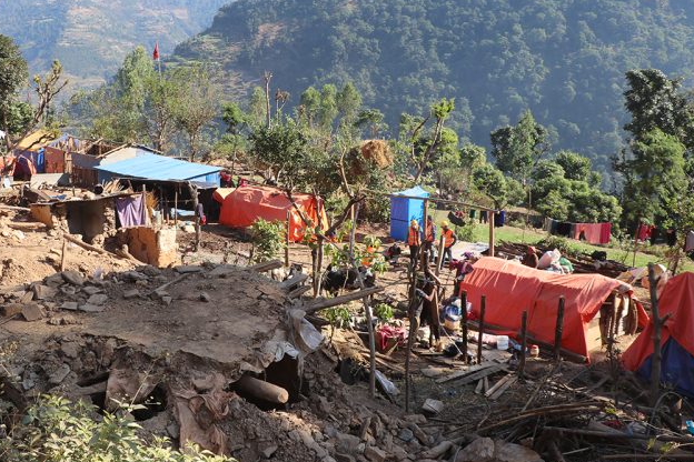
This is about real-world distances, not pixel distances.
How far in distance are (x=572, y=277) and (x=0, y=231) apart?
30.1 feet

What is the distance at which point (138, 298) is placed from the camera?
246 inches

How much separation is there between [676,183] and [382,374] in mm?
21670

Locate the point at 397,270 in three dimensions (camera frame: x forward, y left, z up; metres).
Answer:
(15.22, -1.22, -0.95)

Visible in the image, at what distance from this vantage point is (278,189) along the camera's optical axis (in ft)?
61.7

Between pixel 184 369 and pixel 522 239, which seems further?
pixel 522 239

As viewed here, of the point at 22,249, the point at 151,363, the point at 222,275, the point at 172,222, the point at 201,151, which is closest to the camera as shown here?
the point at 151,363

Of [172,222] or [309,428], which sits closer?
[309,428]

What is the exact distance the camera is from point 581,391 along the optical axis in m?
5.97

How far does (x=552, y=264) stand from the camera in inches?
518

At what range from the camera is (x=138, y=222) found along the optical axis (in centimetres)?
1498

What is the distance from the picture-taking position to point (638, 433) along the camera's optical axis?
522cm

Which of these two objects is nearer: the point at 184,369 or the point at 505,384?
the point at 184,369

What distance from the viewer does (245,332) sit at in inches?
221

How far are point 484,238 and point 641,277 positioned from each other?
10.0 meters

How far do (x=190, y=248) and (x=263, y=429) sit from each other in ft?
38.0

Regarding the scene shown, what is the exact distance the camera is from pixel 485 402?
23.5ft

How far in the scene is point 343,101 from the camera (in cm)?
5405

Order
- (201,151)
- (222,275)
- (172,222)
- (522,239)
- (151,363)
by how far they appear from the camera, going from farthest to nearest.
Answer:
(201,151), (522,239), (172,222), (222,275), (151,363)

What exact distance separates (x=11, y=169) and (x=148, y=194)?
5.99 meters

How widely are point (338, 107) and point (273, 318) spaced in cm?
5029

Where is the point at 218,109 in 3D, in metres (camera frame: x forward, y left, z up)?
(36.89, 7.51, 7.12)

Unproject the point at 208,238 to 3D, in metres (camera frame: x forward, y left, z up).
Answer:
(17.87, 3.92, -0.20)
